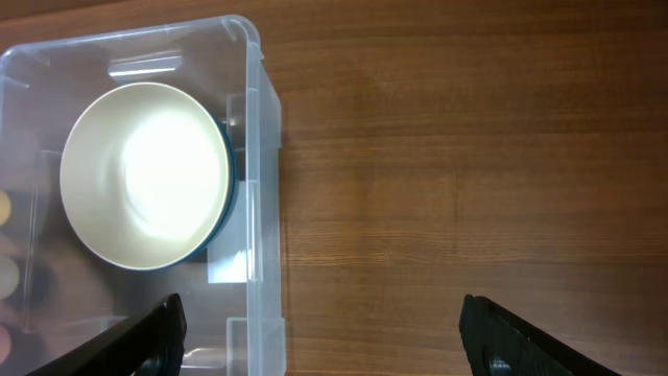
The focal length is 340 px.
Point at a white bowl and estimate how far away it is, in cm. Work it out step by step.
Pixel: (147, 168)
Edges: (123, 85), (168, 265)
Size in the image = √((168 - 123)² + (265 - 85)²) = 186 px
Real size ≈ 20.0 cm
Depth = focal length · real size / size in the image = 340 · 20.0 / 186 = 36.6 cm
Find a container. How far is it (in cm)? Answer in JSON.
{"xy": [77, 294], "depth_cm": 43.7}
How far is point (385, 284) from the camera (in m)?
0.382
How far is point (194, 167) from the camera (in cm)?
39.5
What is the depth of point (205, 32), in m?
0.312
